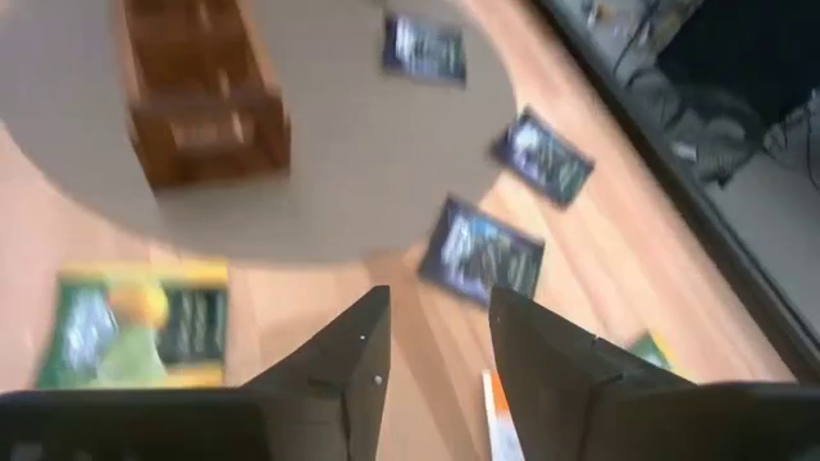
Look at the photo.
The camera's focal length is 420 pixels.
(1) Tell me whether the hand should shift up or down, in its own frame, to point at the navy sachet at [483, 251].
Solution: down
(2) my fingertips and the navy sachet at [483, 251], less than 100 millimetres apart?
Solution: no
